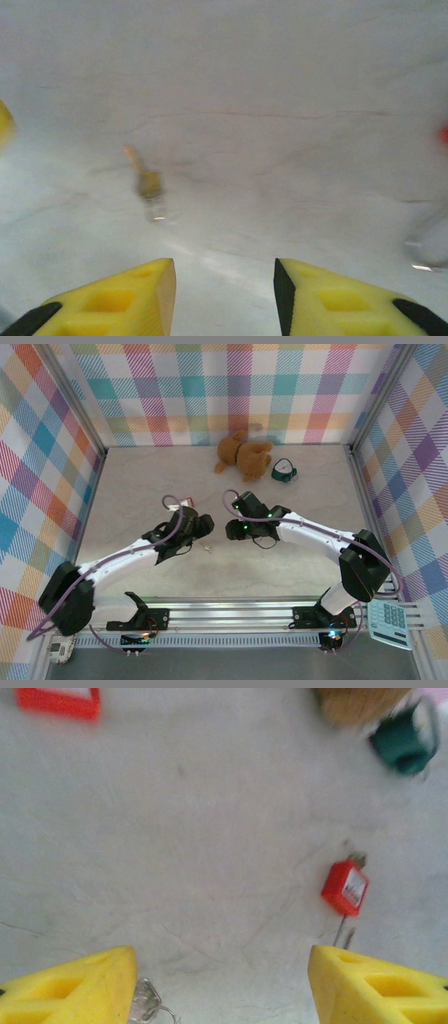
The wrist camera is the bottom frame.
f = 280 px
What's the fingertip-to-target distance if the target is the red padlock at pixel (344,887)? (in meters) Approximately 0.214 m
